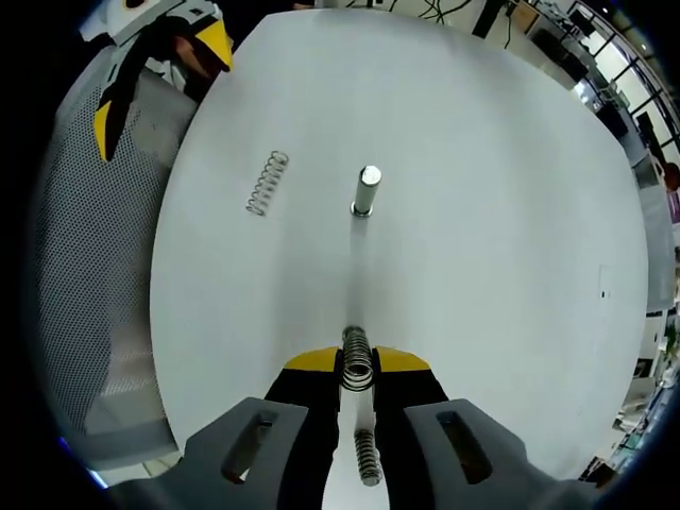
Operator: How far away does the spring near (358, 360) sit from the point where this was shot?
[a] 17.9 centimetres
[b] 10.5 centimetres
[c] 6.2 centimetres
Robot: [b] 10.5 centimetres
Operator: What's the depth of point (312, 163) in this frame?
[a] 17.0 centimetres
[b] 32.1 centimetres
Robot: [a] 17.0 centimetres
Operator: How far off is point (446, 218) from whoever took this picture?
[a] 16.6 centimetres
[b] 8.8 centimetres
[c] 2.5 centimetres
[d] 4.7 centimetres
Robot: [a] 16.6 centimetres
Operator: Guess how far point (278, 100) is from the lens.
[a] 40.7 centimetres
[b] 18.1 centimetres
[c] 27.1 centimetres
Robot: [b] 18.1 centimetres
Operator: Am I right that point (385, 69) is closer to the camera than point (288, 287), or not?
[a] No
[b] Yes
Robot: [a] No
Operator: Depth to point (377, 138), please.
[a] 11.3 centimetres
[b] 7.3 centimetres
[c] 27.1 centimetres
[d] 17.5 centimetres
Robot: [d] 17.5 centimetres
